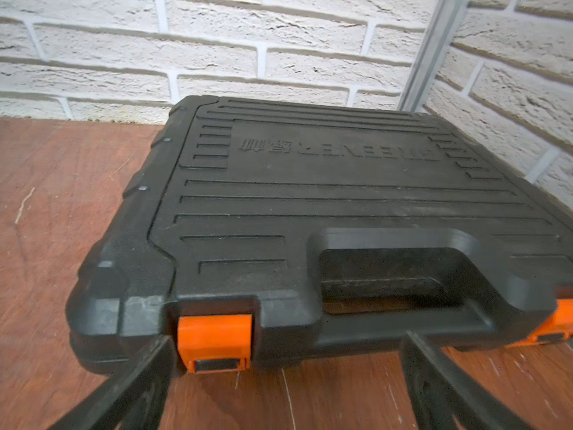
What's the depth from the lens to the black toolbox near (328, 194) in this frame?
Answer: 18.4 cm.
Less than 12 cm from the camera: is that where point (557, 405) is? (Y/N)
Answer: N.
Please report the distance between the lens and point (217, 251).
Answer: 13.7 cm.
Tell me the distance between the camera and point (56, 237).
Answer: 22.3 cm.
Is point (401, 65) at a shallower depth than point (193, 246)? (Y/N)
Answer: N.
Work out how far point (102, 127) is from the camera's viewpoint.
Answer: 36.6 cm.
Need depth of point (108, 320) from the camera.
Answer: 11.1 cm.
